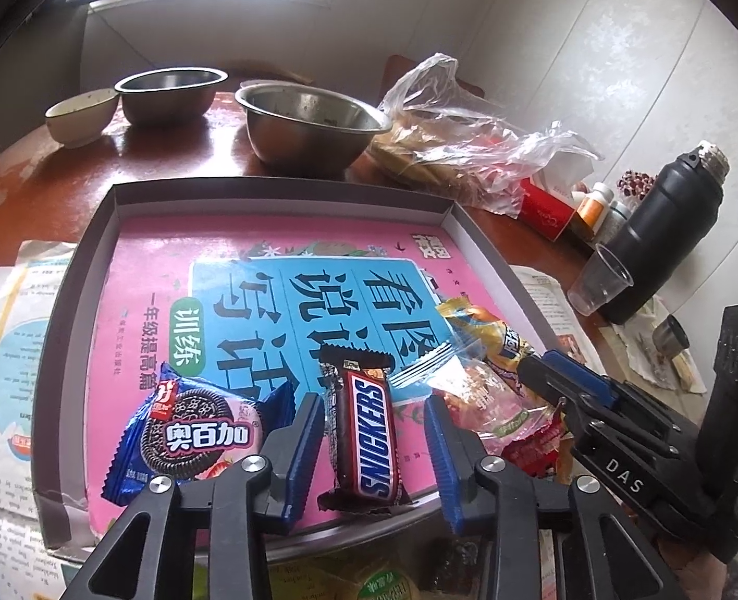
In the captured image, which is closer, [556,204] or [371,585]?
[371,585]

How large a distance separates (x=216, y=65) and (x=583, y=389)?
131.2 centimetres

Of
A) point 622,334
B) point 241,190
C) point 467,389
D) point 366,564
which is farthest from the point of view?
point 622,334

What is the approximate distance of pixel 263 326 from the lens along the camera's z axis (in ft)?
0.561

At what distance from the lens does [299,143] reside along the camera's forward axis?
10.66 inches

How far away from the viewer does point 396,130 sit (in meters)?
0.347

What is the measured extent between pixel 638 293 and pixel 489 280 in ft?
0.834

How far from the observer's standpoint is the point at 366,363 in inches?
6.25

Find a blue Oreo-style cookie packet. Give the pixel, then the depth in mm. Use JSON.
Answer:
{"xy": [186, 437], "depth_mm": 98}

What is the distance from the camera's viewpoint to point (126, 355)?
0.420ft

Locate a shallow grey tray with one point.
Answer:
(95,276)

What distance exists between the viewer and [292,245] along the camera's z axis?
222 mm

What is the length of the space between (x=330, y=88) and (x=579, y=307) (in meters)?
1.187

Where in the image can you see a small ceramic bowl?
(82, 114)

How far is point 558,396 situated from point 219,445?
0.542 ft

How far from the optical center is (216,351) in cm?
15.1

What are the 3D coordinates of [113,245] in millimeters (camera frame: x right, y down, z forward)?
(-171, -40, 164)

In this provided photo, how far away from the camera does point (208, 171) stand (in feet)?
0.908

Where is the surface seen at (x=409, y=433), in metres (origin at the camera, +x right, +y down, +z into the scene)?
(0.021, 0.069, 0.155)

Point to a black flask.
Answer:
(660,234)

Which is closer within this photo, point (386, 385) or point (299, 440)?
point (299, 440)
